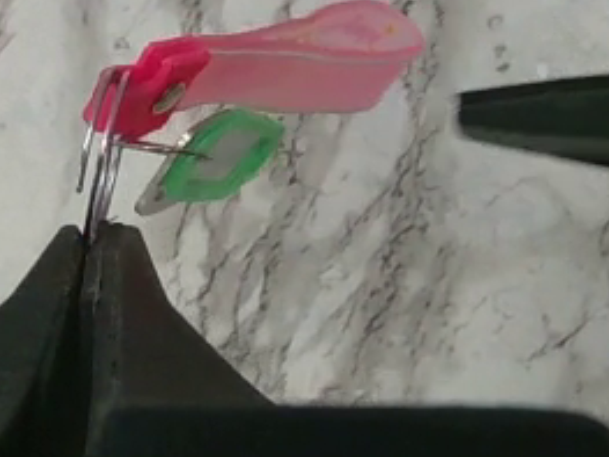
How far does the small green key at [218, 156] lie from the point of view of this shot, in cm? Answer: 16.8 cm
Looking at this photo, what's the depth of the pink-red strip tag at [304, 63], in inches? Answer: 7.1 in
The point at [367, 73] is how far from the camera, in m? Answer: 0.201 m
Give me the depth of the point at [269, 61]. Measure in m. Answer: 0.169 m
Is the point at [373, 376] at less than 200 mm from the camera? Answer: No
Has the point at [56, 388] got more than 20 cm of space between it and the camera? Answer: No
